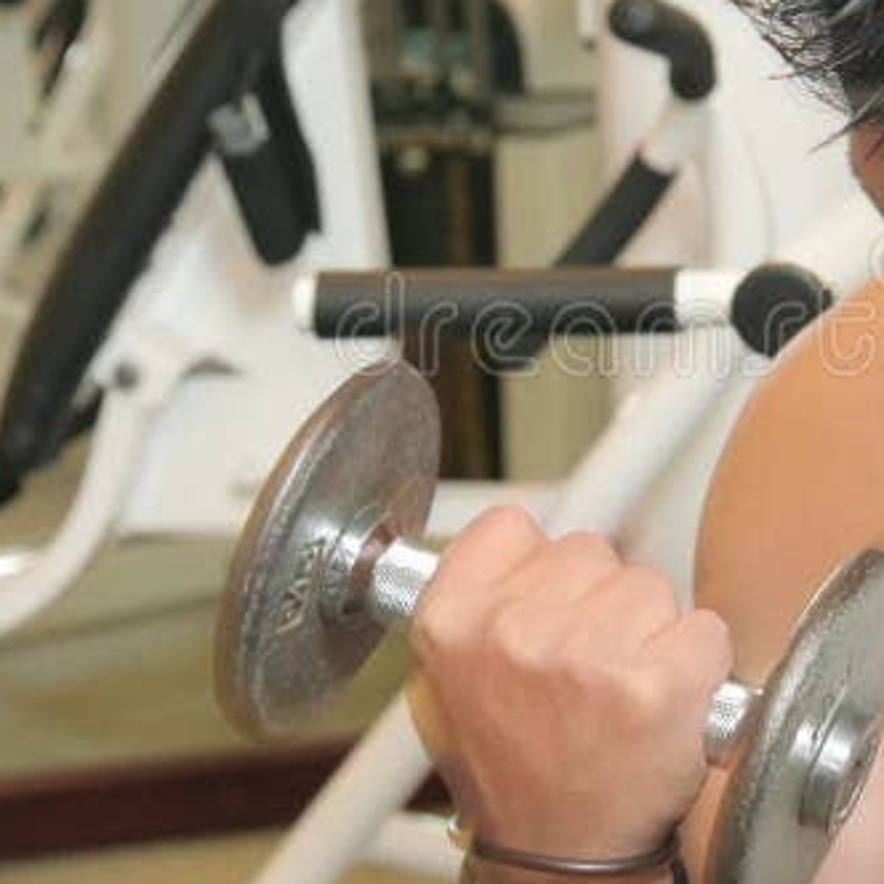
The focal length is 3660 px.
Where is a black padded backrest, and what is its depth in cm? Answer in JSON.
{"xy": [193, 102], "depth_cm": 240.3}
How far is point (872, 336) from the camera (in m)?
1.651
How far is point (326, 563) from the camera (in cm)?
149.3
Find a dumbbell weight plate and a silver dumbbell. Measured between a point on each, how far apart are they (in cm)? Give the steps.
Dumbbell weight plate: pixel (786, 746), depth ~ 134.4 cm
Silver dumbbell: pixel (379, 581), depth ~ 149.6 cm
Difference in the image plane ~ 17.2 cm
Depth difference = 149.6 - 134.4 = 15.2 cm
Distance = sqrt(difference in the image plane**2 + depth difference**2) = sqrt(17.2**2 + 15.2**2) = 23.0 cm
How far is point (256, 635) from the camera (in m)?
1.469
